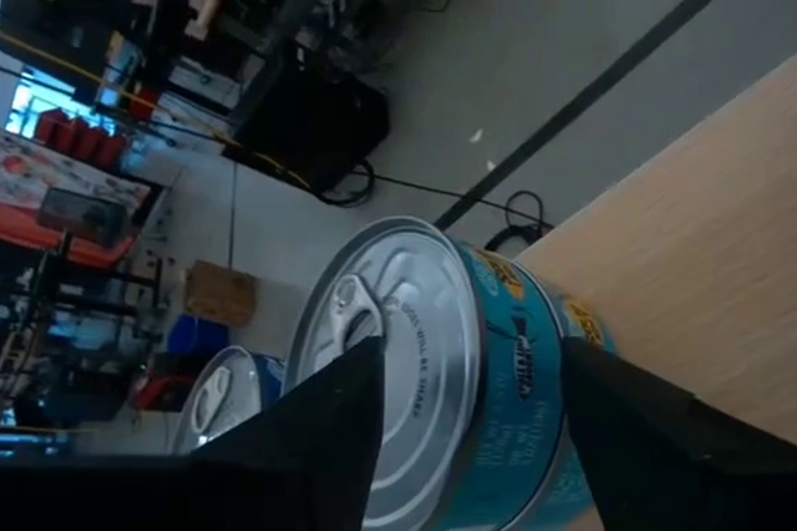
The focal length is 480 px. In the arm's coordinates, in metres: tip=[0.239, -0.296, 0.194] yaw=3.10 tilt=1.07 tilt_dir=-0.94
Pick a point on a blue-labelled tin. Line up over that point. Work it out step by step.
Blue-labelled tin: at (415, 288)
Spot straight below the gripper: (477, 349)
Gap right in the picture ≈ -0.014 m
Gap up in the picture ≈ 0.017 m
Picture right, in the arm's axes = (cos(yaw), sin(yaw)) = (cos(3.10), sin(3.10)) = (-0.999, 0.042)
Picture up, in the arm's axes = (-sin(yaw), cos(yaw)) = (-0.042, -0.999)
Move = gap right · picture right + gap up · picture up = -0.014 · (-0.999, 0.042) + 0.017 · (-0.042, -0.999) = (0.013, -0.018) m
New position = tip + move = (0.239, -0.296) + (0.013, -0.018) = (0.252, -0.314) m
Distance to move = √(0.013² + (-0.018)²) = 0.022 m
Lined up to begin with (within 0.02 m)? 0.022 ≥ 0.02, so no
